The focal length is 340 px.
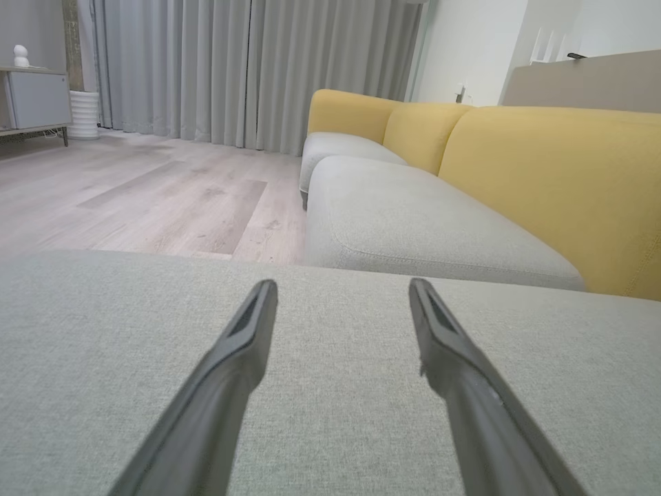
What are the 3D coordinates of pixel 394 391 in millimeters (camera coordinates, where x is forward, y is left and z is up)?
(237, -46, -104)

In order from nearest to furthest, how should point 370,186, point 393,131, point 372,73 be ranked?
point 370,186 → point 393,131 → point 372,73

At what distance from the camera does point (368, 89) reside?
341.0cm

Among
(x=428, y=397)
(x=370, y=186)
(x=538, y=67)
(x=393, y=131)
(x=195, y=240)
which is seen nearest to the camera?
(x=428, y=397)

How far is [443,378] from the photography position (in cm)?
7.8

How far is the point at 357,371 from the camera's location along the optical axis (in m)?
0.25

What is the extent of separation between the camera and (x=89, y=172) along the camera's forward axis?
1928mm

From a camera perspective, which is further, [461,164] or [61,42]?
[61,42]

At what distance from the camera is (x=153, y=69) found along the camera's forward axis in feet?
10.48

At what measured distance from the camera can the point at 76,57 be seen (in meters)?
2.54

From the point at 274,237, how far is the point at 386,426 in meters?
1.28

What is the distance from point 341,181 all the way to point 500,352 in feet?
2.66

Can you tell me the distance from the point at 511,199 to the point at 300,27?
297.0cm

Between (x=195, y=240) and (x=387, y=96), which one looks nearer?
(x=195, y=240)

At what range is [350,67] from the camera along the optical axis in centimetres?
332.3

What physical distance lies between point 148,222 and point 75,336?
128.9 cm

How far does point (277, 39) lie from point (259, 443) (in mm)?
3661

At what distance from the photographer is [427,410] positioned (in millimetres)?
226

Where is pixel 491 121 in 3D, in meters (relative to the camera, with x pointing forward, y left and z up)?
(1.260, -0.607, 0.476)

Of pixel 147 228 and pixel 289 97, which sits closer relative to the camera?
pixel 147 228

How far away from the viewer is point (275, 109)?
3407 mm

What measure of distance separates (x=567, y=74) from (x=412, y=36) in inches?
94.54

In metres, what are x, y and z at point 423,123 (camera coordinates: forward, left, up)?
(1.852, -0.510, 0.680)
